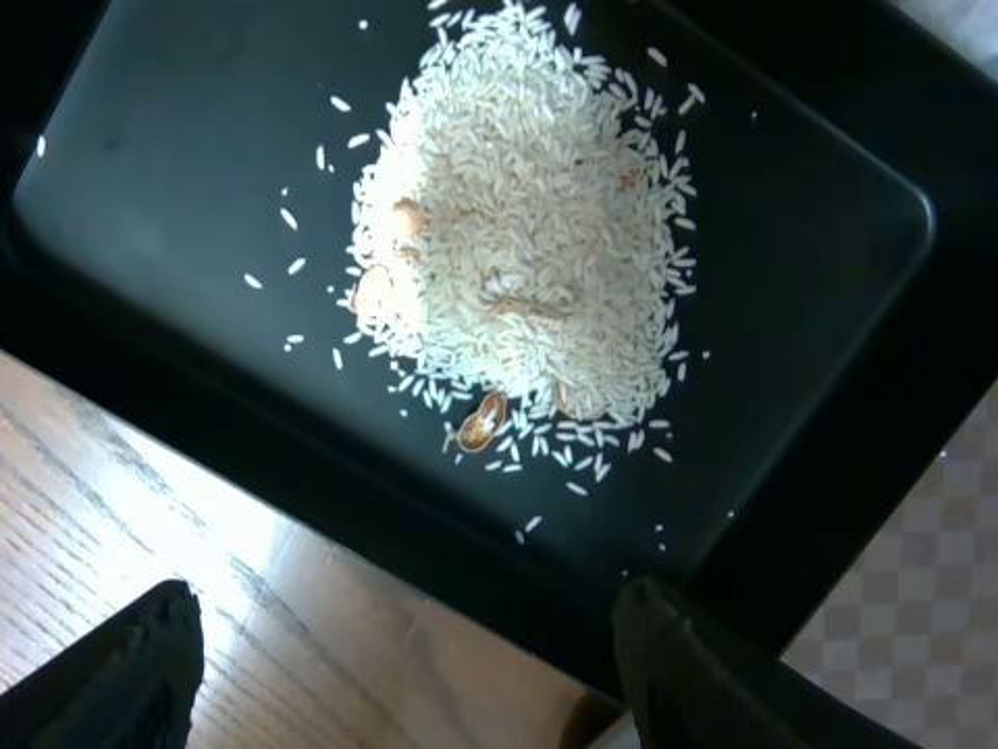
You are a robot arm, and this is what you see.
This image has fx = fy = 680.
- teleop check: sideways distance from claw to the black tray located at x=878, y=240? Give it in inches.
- 5.8 inches to the right
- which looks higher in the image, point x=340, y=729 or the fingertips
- the fingertips
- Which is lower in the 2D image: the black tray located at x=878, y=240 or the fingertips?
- the fingertips
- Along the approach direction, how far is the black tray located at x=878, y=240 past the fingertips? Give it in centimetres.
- 13.5 centimetres
